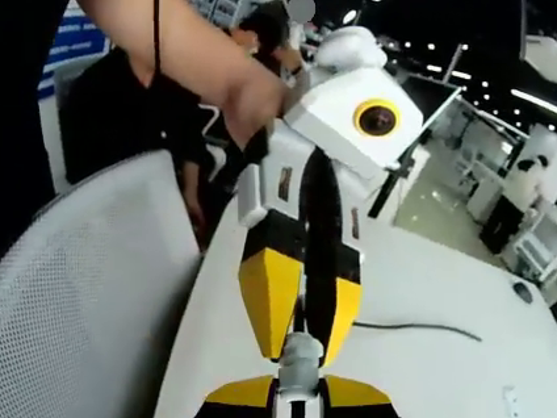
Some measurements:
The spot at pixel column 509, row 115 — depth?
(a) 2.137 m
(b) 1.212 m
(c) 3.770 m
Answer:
(c)
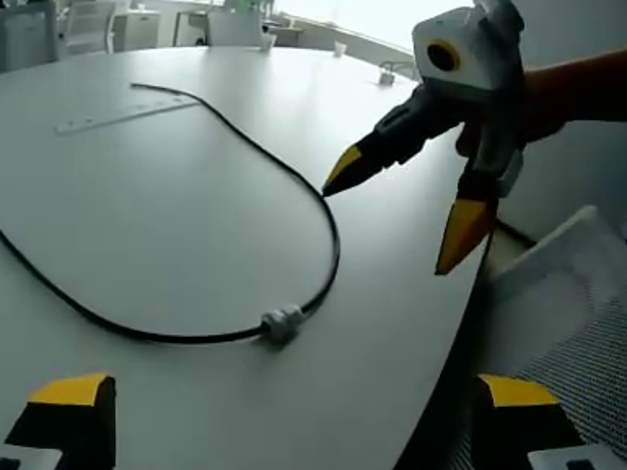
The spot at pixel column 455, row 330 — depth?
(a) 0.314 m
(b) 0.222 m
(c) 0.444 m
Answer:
(a)
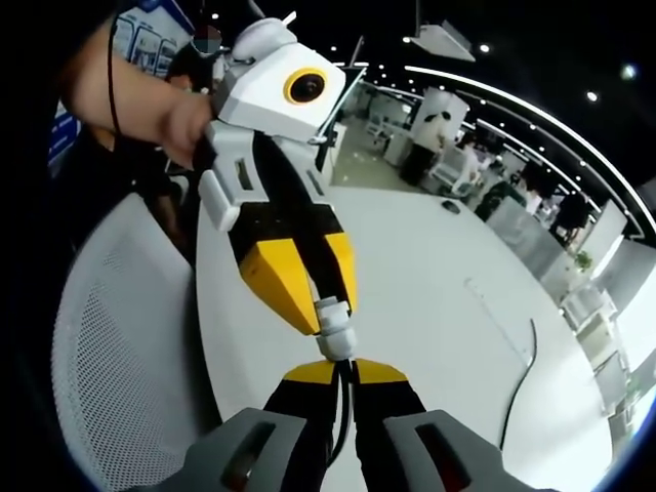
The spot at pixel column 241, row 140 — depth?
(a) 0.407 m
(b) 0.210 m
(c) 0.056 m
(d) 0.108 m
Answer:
(d)
